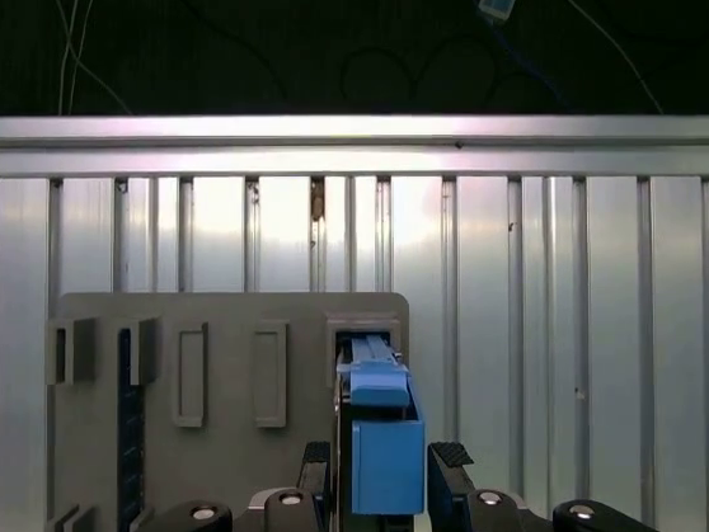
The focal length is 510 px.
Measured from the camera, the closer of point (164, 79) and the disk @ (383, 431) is the disk @ (383, 431).
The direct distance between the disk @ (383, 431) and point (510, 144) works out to 0.224 m.
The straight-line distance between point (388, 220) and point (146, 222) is 0.146 m.
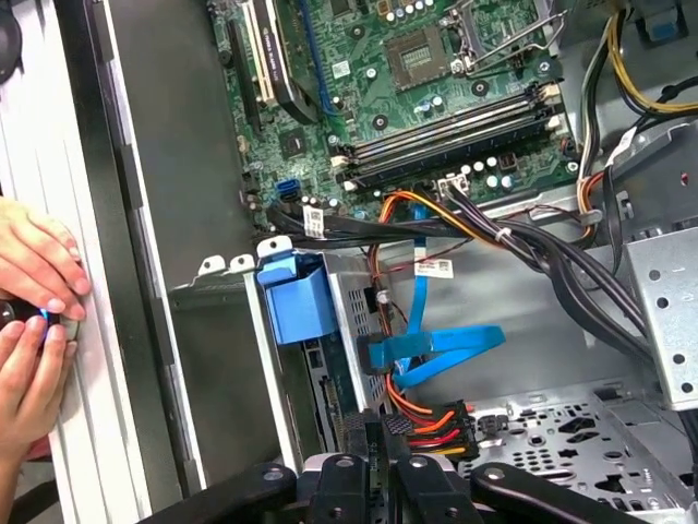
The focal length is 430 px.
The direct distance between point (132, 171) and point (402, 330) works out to 0.190 m.
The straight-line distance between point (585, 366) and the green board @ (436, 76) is 0.234 m.
